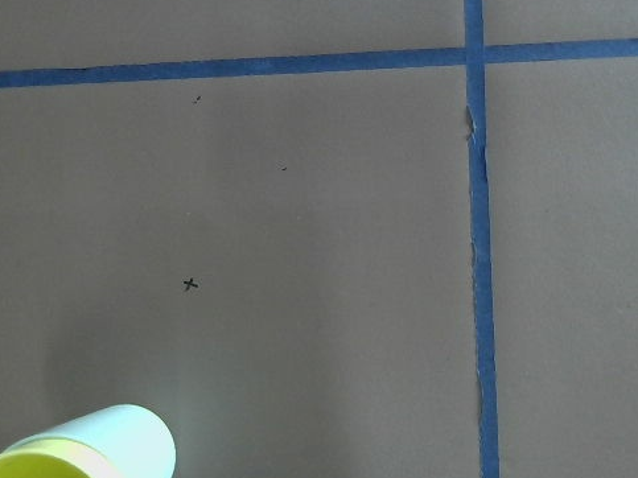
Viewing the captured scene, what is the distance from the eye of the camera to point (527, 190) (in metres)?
0.335

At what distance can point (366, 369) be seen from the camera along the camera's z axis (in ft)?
1.130

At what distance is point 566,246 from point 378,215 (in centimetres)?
10.4

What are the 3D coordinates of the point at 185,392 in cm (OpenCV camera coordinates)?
(-7.6, 8.7, 35.3)

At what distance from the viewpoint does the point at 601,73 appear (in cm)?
33.0

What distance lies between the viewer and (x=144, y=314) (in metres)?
0.354

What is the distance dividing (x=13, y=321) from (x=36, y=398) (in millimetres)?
46

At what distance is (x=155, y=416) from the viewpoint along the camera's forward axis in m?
0.351

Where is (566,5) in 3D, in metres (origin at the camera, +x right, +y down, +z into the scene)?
(0.137, -0.129, 0.330)

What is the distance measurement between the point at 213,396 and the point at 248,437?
3.0 centimetres

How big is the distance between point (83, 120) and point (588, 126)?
0.936ft

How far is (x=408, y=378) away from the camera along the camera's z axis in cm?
34.3

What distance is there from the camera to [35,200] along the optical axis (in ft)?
1.171

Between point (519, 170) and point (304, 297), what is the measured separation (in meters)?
0.139

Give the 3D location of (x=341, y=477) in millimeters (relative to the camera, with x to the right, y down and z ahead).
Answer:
(13, 133, 347)

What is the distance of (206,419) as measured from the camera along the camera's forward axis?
352 mm

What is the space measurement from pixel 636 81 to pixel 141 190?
283 mm

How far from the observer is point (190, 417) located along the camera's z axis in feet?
1.158
